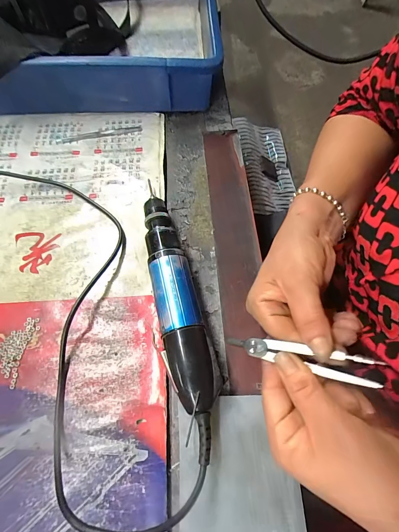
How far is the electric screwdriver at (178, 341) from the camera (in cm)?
27.8
